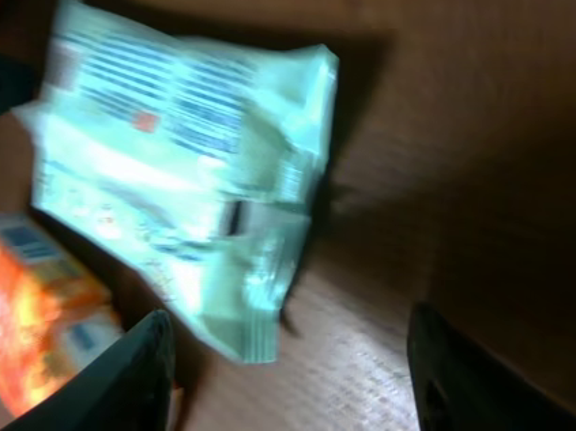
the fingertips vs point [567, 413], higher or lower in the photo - higher
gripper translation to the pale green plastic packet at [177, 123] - left: 0.027 m, up: 0.038 m, forward: 0.038 m
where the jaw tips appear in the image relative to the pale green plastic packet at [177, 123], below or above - below
